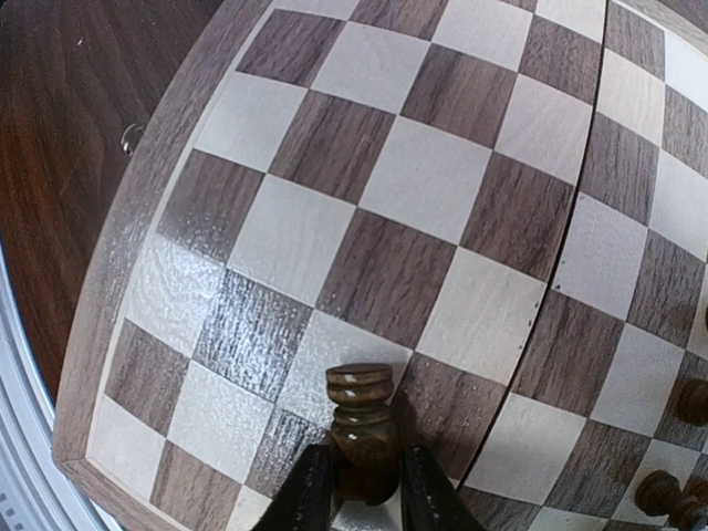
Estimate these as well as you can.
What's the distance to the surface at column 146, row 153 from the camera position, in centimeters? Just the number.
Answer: 11.4
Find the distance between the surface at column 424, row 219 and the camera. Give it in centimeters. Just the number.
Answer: 10.1
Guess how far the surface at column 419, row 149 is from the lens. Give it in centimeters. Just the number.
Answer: 10.4
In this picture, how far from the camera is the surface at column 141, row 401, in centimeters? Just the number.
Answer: 10.5
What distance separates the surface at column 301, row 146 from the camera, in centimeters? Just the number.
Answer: 10.8
